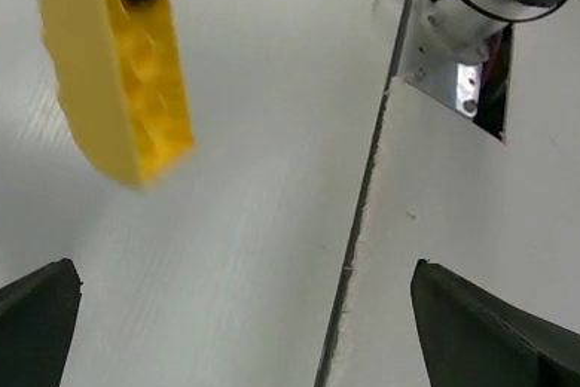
| L/R offset from the gripper to the long yellow lego plate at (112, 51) (centimetres; use signs: + is right) | -3.0 |
| range to the long yellow lego plate (centimetres) | 13.9 |
